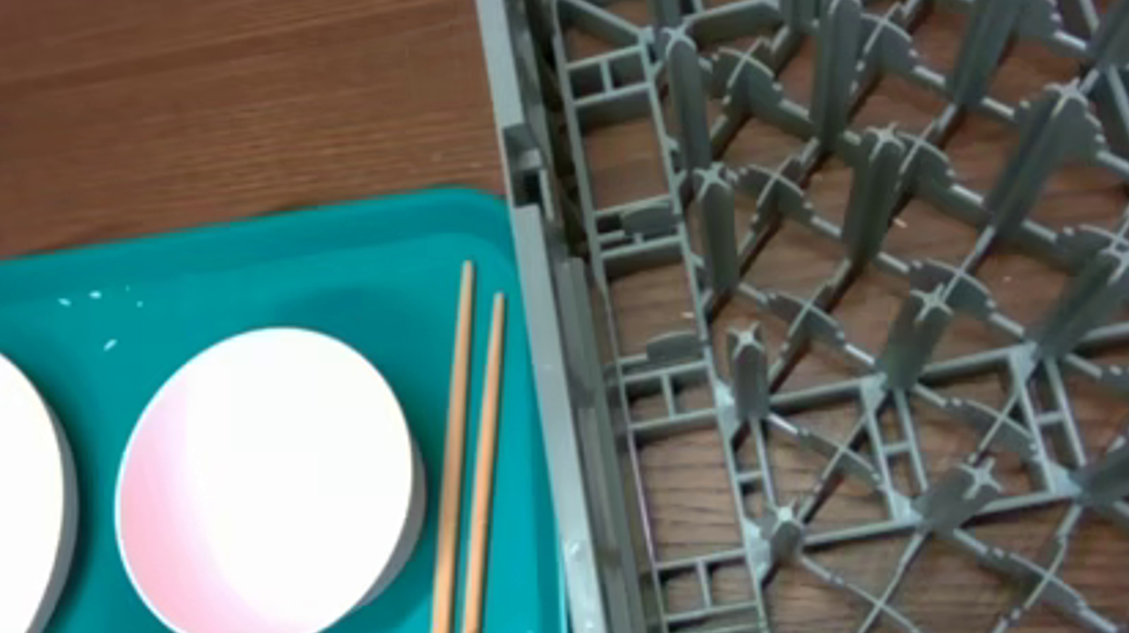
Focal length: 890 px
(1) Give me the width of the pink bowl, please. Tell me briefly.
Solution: Just about 0.118 metres.
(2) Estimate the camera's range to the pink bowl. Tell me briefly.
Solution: About 0.366 metres from the camera.
